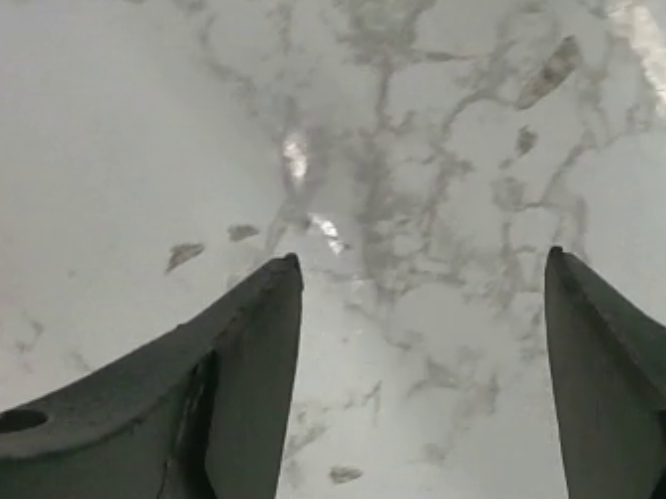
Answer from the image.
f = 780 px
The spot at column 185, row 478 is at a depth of 85 millimetres.
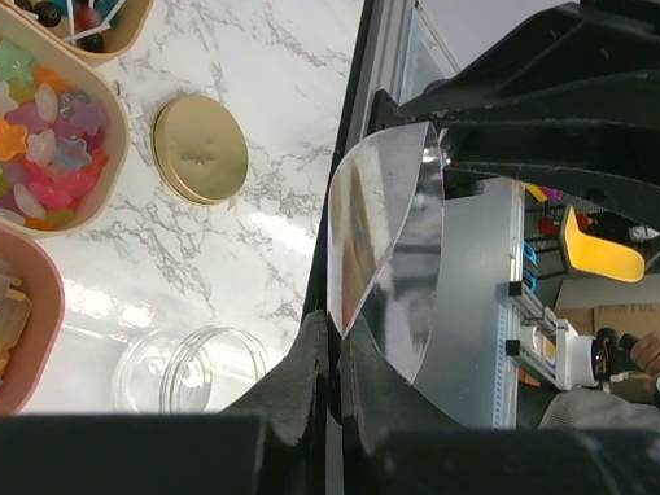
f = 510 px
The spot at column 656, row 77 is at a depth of 163 millimetres.
